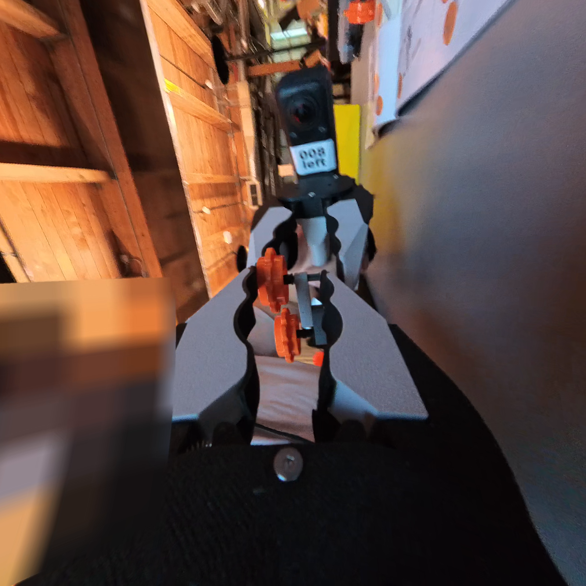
Need depth of the surface at (280, 270) from the camera. approx. 14.0 cm
What's the camera's distance to the wooden plank wall seen at (79, 158)? approx. 269.8 cm
What distance separates the surface at (280, 270) from the wooden plank wall seen at (79, 158)? approx. 375.9 cm
please estimate depth for the grey bar seen at (303, 301) approx. 14.5 cm
Estimate how far the gears seen at (271, 283) lies from the grey bar seen at (303, 301) in the physical scene. approx. 2.2 cm
nearer the camera? the surface at (516, 204) or the gears seen at (271, 283) the surface at (516, 204)
Estimate the true distance between the surface at (516, 204) and the surface at (543, 332). approx. 4.3 cm
